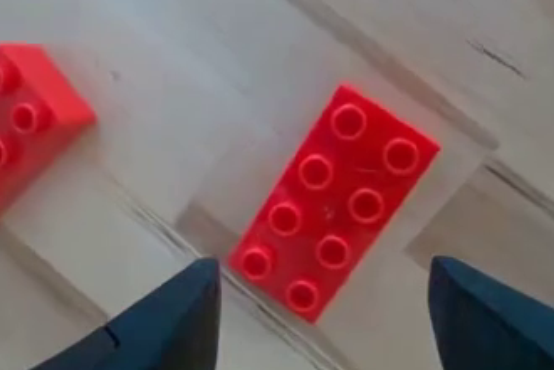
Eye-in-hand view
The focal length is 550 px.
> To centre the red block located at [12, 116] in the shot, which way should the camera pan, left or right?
left
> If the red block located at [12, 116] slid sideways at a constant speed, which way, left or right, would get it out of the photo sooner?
left
